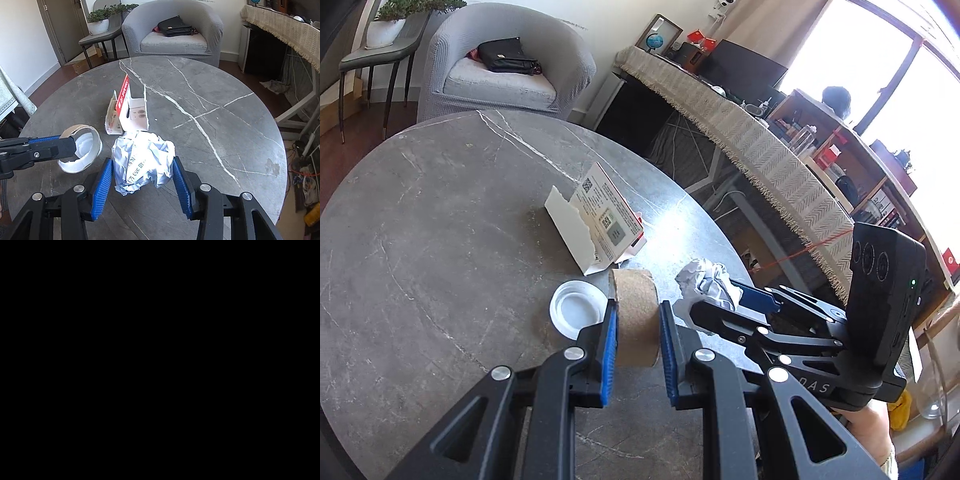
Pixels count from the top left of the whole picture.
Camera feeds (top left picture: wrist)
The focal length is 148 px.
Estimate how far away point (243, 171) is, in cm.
13.2
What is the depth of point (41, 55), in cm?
168.1
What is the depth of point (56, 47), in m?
1.882
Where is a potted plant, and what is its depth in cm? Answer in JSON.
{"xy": [101, 22], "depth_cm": 112.4}
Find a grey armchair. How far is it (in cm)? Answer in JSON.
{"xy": [174, 44], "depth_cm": 89.1}
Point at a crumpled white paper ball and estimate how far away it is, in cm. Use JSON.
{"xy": [143, 161], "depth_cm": 10.5}
